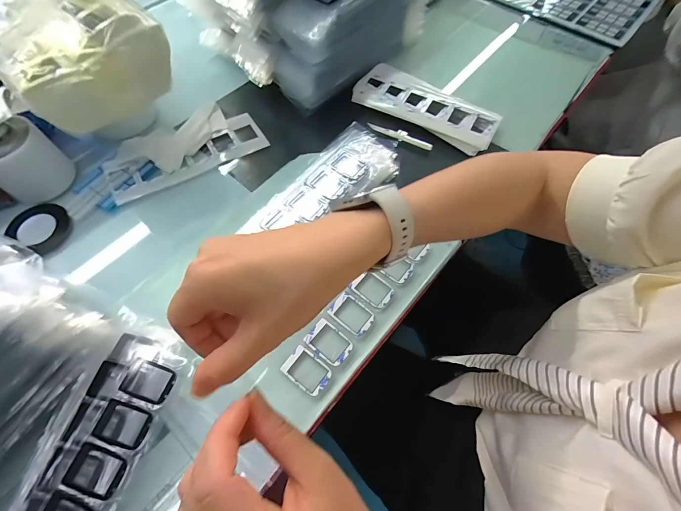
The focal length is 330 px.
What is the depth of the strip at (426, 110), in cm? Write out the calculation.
Edge pixels: (358, 80), (491, 141)
Physical span across the line of sight ≈ 23.8 cm
Span in pixels = √((491 − 358)² + (141 − 80)²) = 146 px
Distance = focal length × physical span / span in pixels = 330 × 23.8 / 146 = 53.8 cm
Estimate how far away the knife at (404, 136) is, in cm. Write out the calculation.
Edge pixels: (367, 124), (432, 147)
Physical span across the line of sight ≈ 10.8 cm
Span in pixels = √((432 − 367)² + (147 − 124)²) = 69 px
Distance = focal length × physical span / span in pixels = 330 × 10.8 / 69 = 51.7 cm
